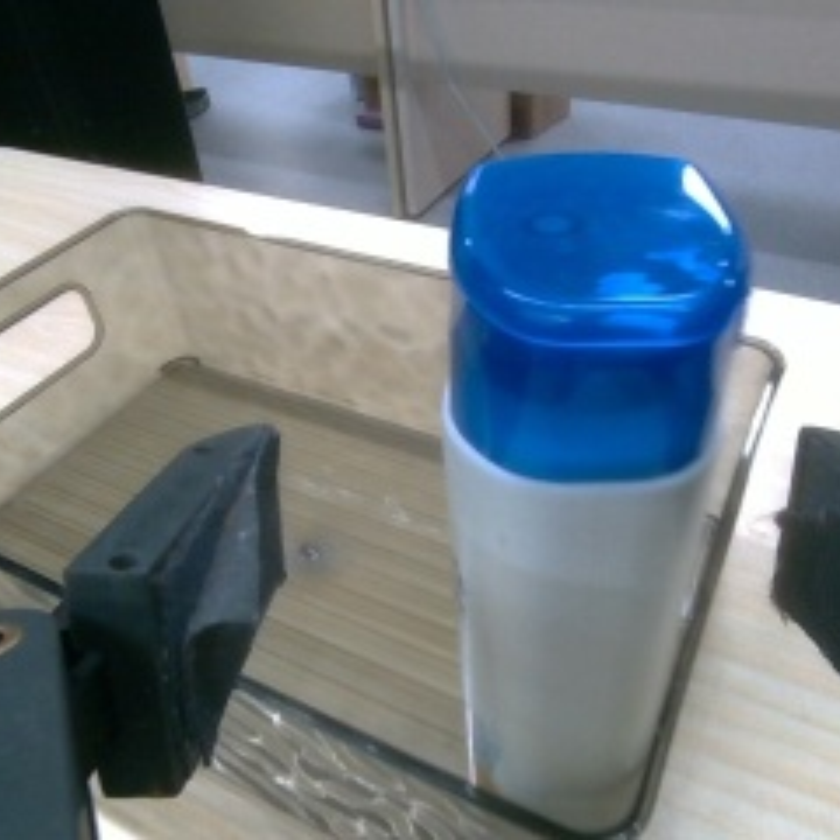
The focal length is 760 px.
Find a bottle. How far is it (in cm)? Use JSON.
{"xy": [600, 246], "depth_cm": 7.8}
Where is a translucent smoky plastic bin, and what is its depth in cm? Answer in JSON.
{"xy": [187, 327], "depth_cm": 34.0}
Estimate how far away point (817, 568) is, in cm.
9.0
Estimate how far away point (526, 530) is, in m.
0.087
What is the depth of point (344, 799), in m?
0.170
